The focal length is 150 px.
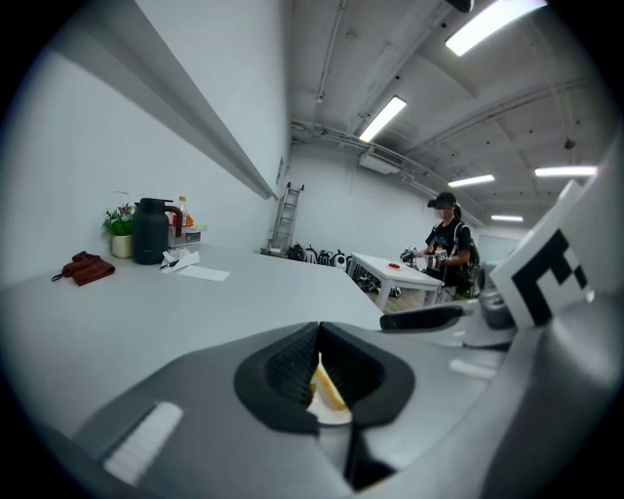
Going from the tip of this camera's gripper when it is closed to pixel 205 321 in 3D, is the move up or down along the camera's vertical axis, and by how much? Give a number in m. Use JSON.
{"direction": "down", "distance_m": 0.083}

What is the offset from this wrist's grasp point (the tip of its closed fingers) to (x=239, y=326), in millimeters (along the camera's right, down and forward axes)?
(-149, 93, 134)

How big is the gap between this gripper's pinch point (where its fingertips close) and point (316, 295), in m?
0.342

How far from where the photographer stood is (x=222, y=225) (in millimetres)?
1220

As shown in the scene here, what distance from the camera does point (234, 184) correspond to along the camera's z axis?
1257mm

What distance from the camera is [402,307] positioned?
2.106m

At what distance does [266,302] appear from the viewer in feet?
1.135

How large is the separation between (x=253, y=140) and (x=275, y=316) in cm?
146.8

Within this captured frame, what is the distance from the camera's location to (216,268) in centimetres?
46.3

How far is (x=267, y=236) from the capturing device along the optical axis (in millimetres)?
3164

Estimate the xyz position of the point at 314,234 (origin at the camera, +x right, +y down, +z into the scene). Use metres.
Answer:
(0.019, -0.356, 3.483)

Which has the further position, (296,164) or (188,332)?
(296,164)

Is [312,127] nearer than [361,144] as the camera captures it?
Yes

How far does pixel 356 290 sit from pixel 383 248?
3.661 meters

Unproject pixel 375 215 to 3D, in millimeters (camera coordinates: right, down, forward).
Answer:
(1632, -880, 3639)

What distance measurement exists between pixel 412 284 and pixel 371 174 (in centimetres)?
354.7

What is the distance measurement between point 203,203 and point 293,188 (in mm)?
2703

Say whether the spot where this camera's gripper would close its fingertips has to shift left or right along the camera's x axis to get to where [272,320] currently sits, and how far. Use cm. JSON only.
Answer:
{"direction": "left", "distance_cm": 9.5}

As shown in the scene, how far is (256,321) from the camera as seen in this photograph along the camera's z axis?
270 mm

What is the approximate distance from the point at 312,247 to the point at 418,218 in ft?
10.855

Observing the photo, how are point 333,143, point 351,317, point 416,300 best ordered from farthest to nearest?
point 333,143 → point 416,300 → point 351,317

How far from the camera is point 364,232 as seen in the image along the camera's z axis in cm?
364.4

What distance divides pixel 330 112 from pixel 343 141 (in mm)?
786

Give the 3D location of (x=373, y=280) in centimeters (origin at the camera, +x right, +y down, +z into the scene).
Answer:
(123.5, 63.6, 285.8)

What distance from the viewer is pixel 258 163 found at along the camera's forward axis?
1411mm

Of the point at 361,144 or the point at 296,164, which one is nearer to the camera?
the point at 361,144

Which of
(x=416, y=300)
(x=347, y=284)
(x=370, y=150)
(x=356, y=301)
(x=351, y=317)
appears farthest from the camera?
(x=370, y=150)
